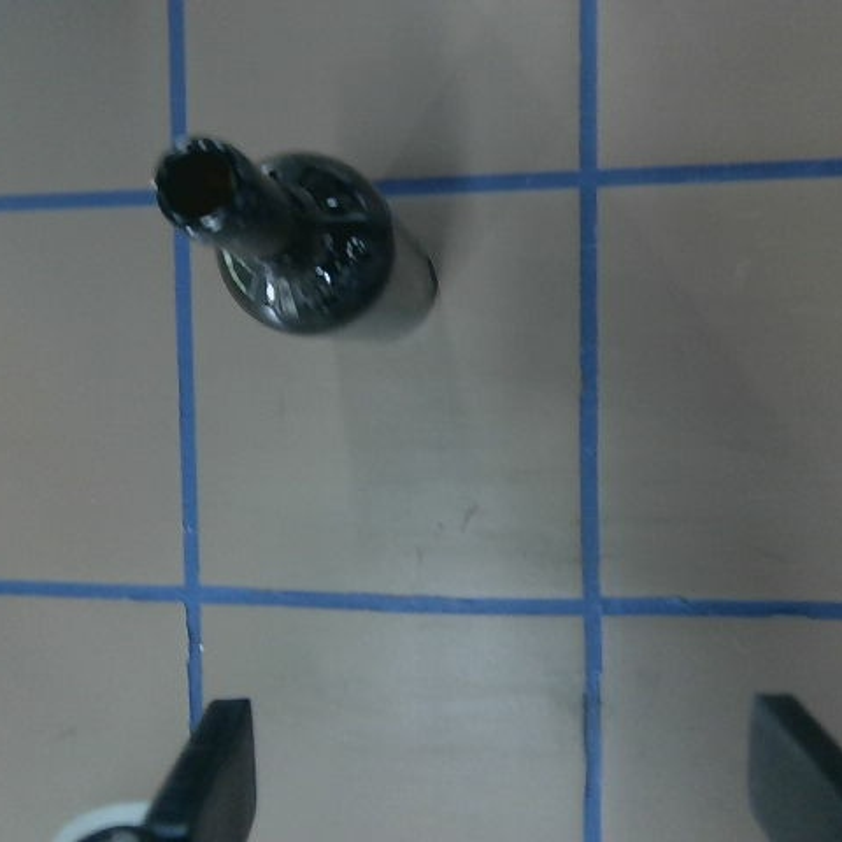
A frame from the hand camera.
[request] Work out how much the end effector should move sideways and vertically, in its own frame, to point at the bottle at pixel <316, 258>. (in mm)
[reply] Move 54 mm to the left and 103 mm up.
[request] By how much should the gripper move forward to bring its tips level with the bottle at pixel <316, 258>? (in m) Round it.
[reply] 0.14 m more.
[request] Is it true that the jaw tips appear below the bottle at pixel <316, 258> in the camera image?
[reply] Yes.
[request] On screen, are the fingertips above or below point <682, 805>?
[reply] In the frame, the fingertips are above point <682, 805>.
